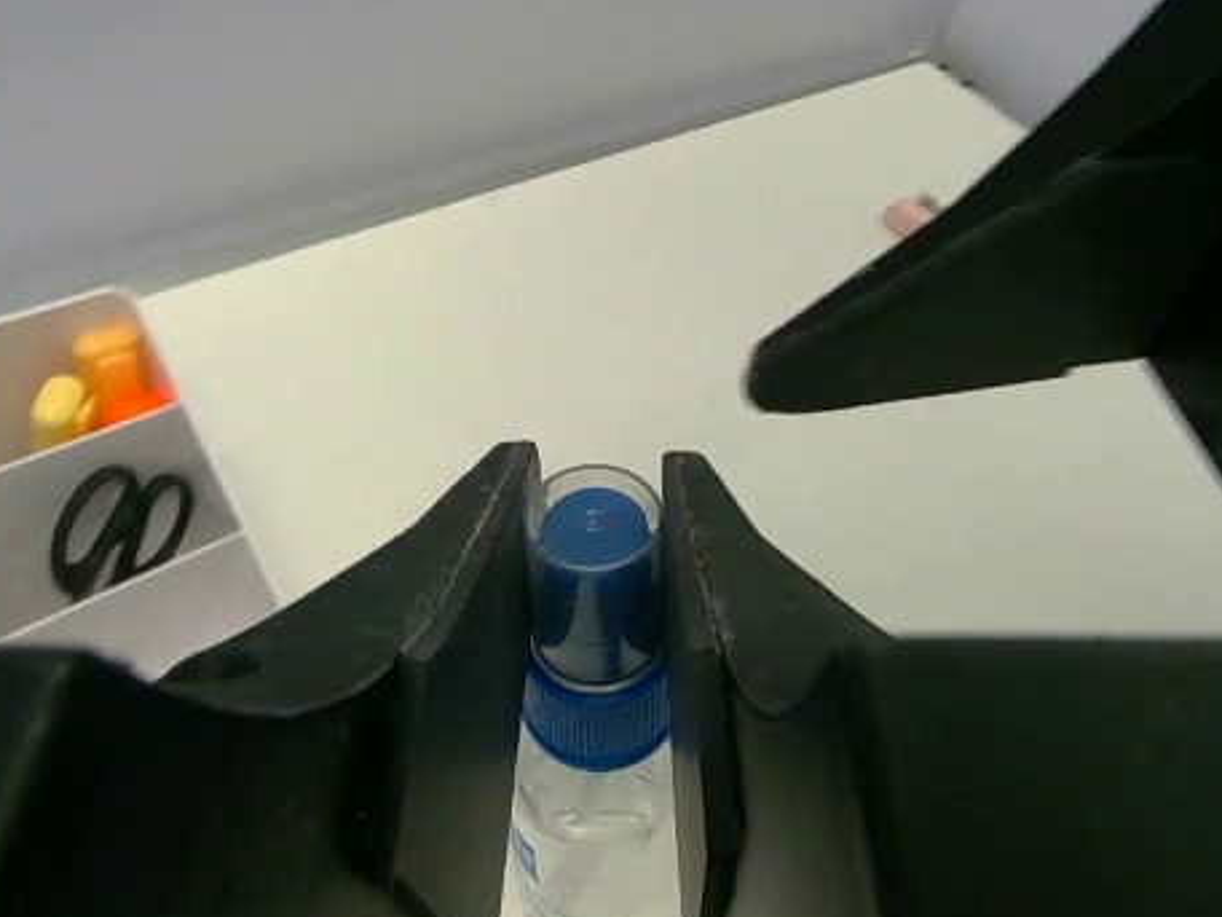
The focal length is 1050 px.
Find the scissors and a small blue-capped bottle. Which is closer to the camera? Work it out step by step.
Scissors: at (129, 516), depth ~ 39.9 cm
Small blue-capped bottle: at (593, 797), depth ~ 13.9 cm
Depths: 13.9 < 39.9
Closer to the camera: small blue-capped bottle
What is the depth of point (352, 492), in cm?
51.9
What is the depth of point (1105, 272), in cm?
16.1
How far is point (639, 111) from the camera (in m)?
0.809
